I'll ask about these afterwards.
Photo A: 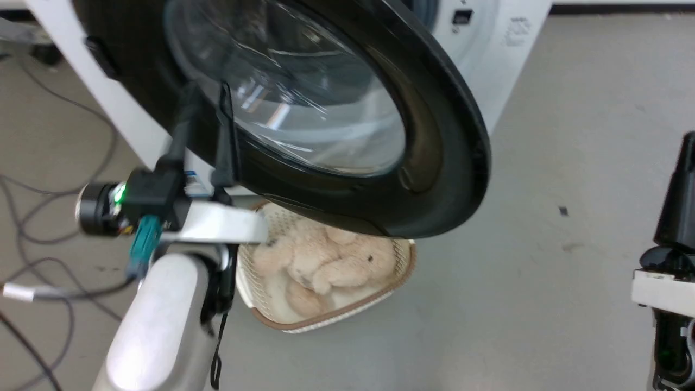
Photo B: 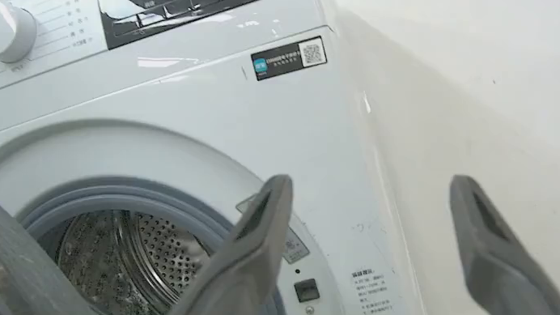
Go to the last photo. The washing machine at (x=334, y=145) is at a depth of 36.3 centimeters.
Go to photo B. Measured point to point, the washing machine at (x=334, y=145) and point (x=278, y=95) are 6.8 centimeters apart.
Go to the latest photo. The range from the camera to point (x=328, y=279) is 40.1 centimeters.
